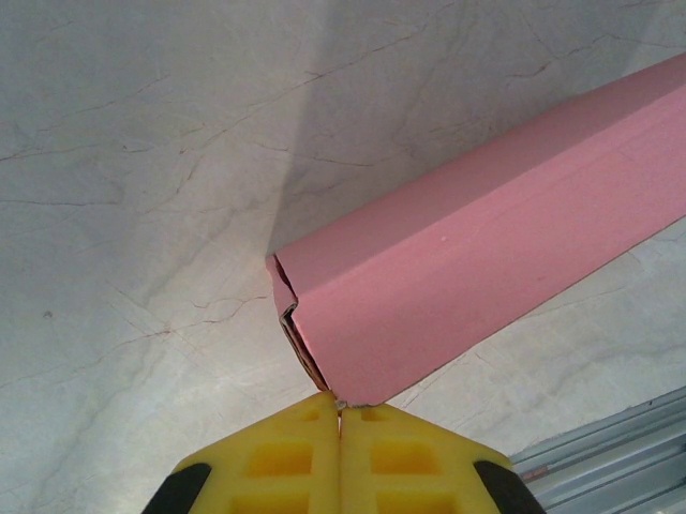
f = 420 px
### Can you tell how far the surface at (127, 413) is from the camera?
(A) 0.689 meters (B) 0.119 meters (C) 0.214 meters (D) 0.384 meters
C

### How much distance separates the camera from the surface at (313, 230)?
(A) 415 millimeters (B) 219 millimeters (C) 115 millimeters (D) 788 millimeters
B

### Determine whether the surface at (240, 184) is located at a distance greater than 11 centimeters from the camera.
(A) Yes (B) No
A

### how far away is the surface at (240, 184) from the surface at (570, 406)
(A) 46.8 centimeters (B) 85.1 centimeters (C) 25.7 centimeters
C

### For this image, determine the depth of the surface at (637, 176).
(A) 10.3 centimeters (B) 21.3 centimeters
A

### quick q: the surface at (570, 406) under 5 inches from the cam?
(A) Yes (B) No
B

